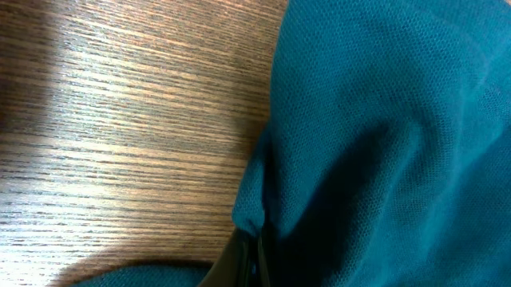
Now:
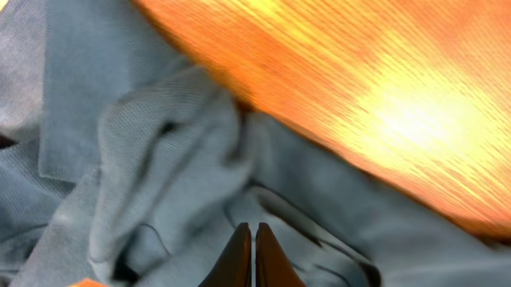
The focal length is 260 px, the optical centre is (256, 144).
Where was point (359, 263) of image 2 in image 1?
out of view
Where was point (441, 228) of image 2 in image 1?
out of view
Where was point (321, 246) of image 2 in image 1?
out of view
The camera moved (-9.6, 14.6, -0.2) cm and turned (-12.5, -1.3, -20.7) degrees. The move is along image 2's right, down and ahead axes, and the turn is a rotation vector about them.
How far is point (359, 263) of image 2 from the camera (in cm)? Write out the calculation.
Same point in image 1: out of view, so can't triangulate
Depth ~ 22.9 cm
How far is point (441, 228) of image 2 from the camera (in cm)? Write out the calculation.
Same point in image 1: out of view, so can't triangulate
Depth ~ 22.0 cm
